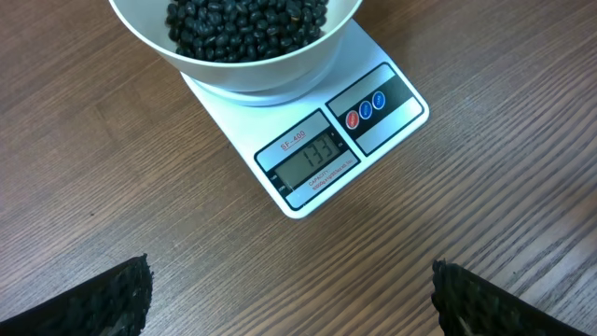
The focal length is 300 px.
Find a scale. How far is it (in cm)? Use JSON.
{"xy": [312, 130], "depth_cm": 24.4}
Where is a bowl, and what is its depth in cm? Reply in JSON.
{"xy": [256, 76], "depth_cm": 18.2}
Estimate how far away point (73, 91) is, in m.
0.273
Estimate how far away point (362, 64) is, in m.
0.257
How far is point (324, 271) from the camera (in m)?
0.240
